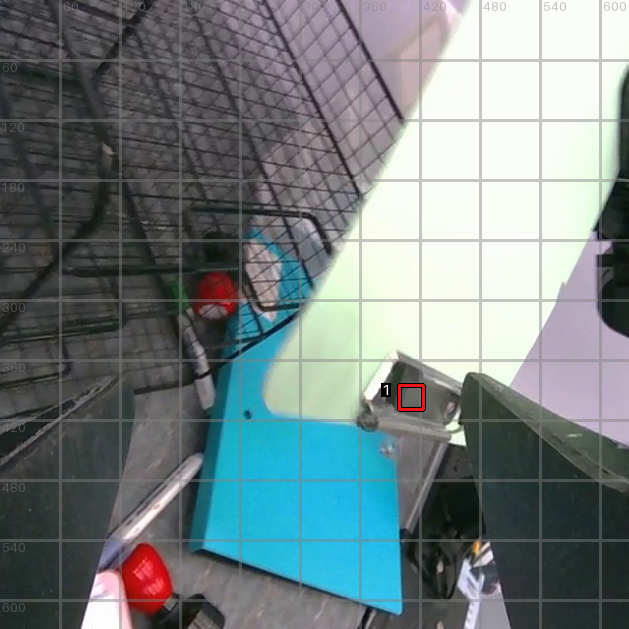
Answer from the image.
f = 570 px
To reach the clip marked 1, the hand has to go right.
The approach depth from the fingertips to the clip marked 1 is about 2cm.
